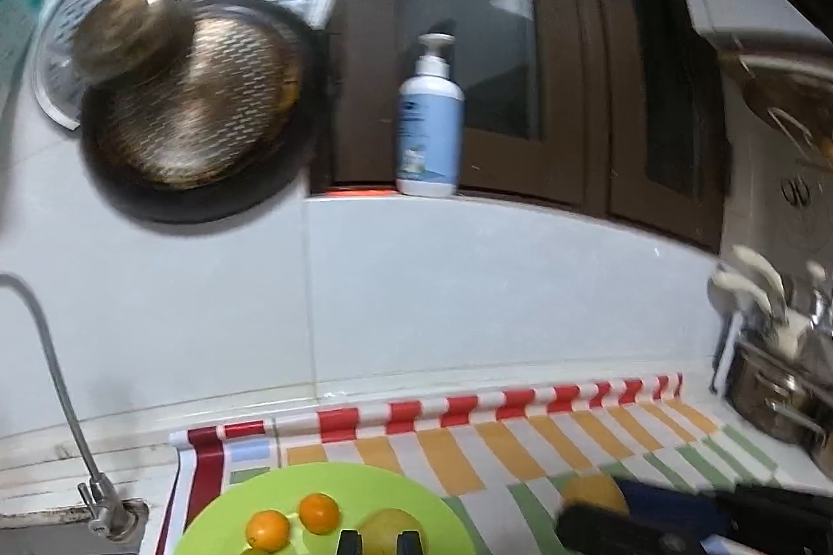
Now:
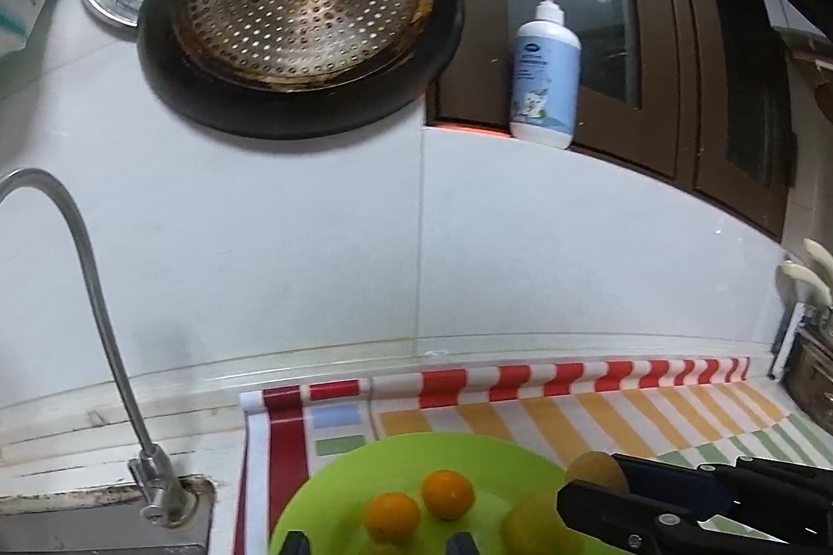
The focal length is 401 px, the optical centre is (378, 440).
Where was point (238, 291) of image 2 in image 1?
[165, 350]
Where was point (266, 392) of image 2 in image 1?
[190, 432]
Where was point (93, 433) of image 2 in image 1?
[60, 464]
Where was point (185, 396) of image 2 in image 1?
[129, 435]
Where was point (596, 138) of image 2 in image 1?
[492, 179]
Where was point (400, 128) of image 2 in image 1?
[283, 204]
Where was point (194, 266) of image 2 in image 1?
[131, 330]
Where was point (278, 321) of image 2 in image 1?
[199, 373]
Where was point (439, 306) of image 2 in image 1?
[332, 353]
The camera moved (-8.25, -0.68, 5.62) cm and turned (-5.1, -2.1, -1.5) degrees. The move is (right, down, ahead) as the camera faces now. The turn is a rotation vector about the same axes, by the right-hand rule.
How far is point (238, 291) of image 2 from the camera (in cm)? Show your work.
Match in image 1: (165, 350)
Lens distortion: too large to triangulate
Depth ≈ 29.0 cm
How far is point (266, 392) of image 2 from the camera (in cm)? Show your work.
Match in image 1: (190, 432)
Lens distortion: too large to triangulate
Depth ≈ 32.3 cm
